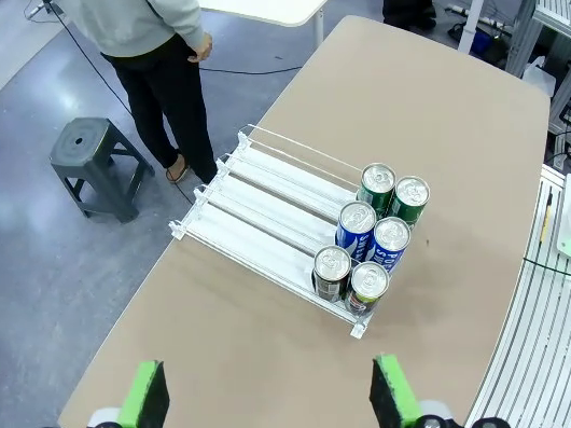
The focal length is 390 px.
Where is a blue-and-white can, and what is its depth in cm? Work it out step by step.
Location: (358, 215)
Opposite edges: (338, 226), (372, 234)
Span in the image = sqrt((372 - 338)**2 + (234 - 226)**2) = 35 px
Real span ~ 4.8 cm
Distance from the camera = focal length * real span / span in the image = 390 * 4.8 / 35 = 53.5 cm
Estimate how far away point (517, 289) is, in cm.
71.9
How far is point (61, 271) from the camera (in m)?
1.69
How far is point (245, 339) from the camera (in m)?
0.61
